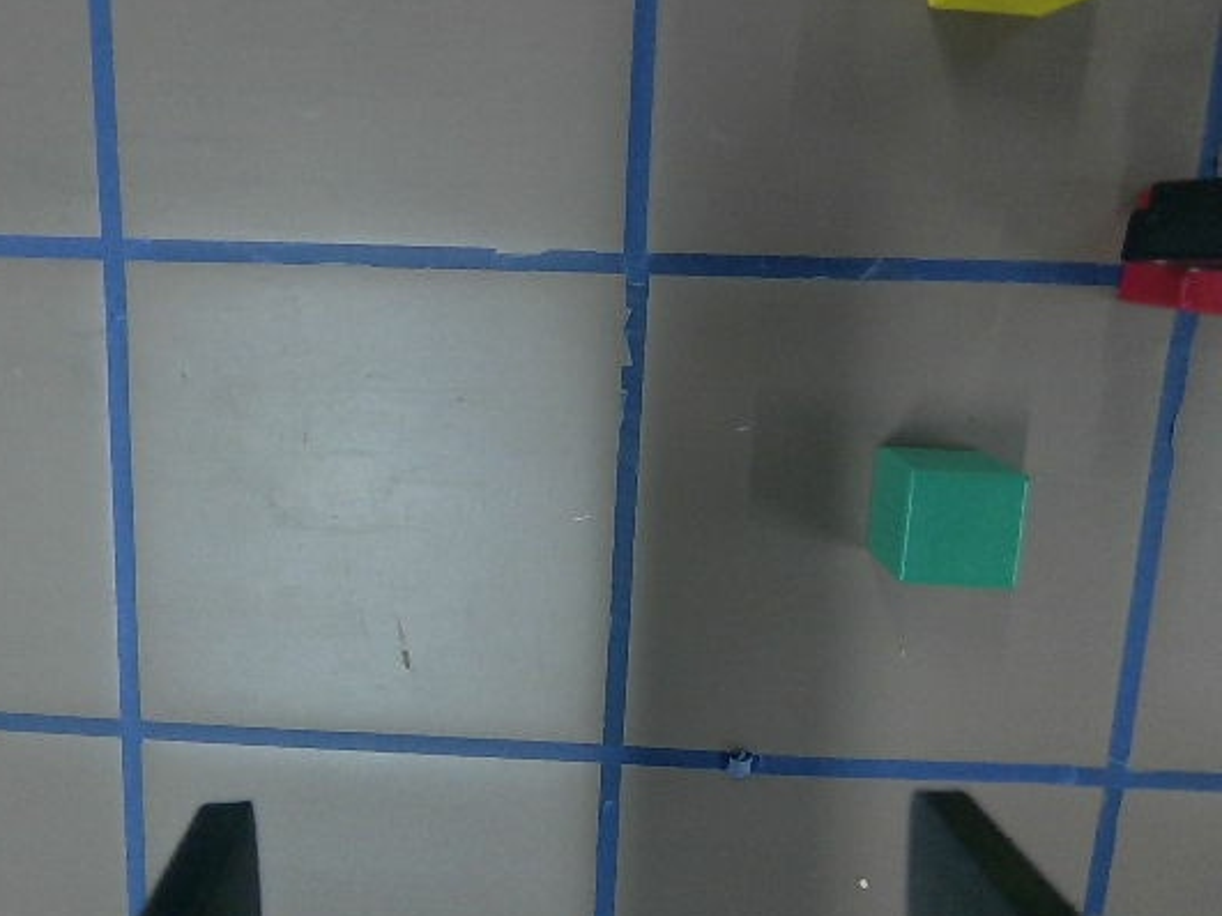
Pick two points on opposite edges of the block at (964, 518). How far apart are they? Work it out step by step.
Actual span: about 6.1 cm
Endpoints: (873, 512), (1025, 522)
Span in the image = sqrt((1025 - 873)^2 + (522 - 512)^2) = 152 px
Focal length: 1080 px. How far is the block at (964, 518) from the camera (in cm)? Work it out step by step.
Distance = focal length * actual span / span in the image = 1080 * 6.1 / 152 = 43.3 cm
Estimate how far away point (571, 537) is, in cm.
50.6
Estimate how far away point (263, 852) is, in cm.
55.3
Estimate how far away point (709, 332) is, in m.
0.480
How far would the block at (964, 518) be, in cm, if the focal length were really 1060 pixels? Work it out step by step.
Distance = focal length * actual span / span in the image = 1060 * 6.1 / 152 = 42.5 cm
